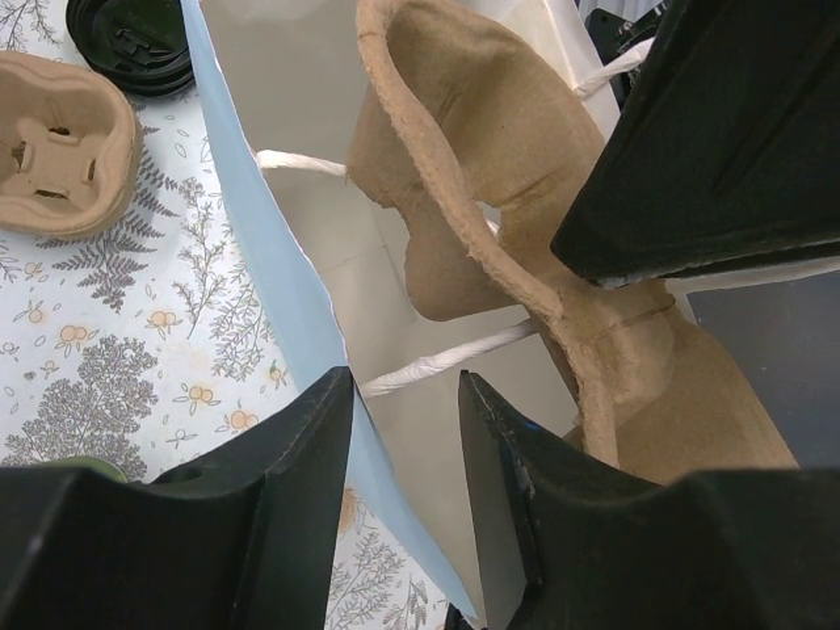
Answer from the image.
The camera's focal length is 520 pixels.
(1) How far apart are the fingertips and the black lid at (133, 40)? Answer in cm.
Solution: Around 36.0 cm to the black lid at (133, 40).
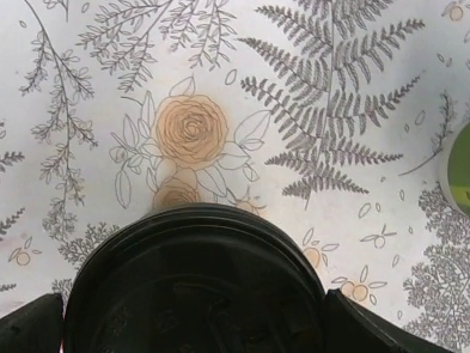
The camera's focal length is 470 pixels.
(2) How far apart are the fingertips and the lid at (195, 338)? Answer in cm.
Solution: Around 1.0 cm to the lid at (195, 338).
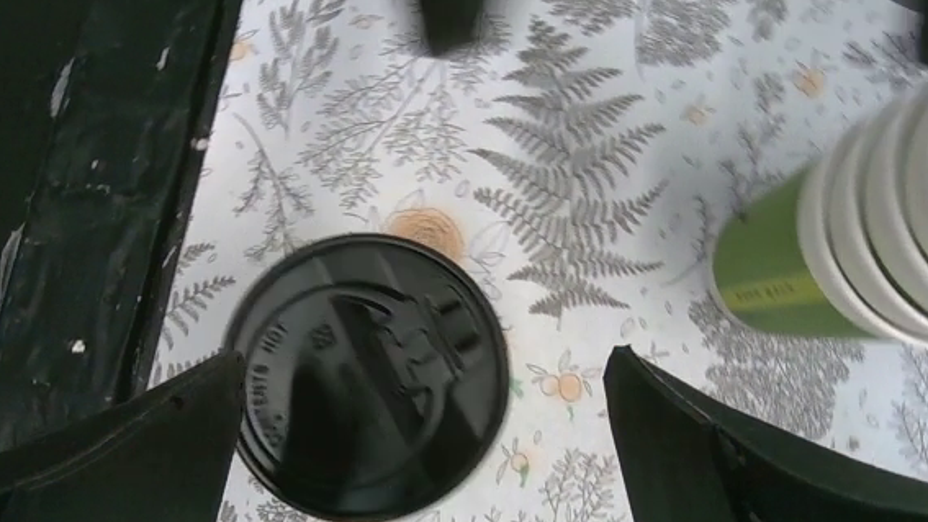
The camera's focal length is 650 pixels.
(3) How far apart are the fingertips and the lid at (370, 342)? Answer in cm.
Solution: Around 4.5 cm to the lid at (370, 342).
